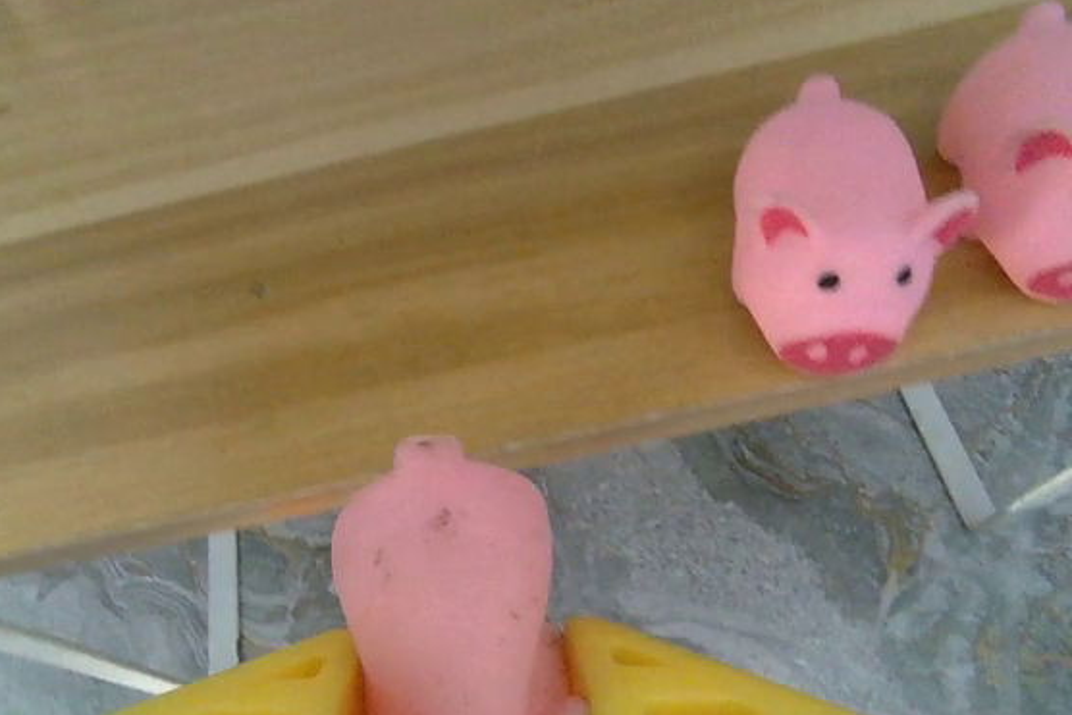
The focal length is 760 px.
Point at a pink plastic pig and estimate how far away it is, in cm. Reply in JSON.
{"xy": [1005, 126], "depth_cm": 12.4}
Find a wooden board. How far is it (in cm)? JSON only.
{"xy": [409, 193], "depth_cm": 16.5}
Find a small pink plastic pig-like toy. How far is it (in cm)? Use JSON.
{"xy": [843, 239], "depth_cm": 11.3}
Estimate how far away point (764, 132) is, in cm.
13.3
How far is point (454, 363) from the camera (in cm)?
14.3
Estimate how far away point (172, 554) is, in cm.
30.8
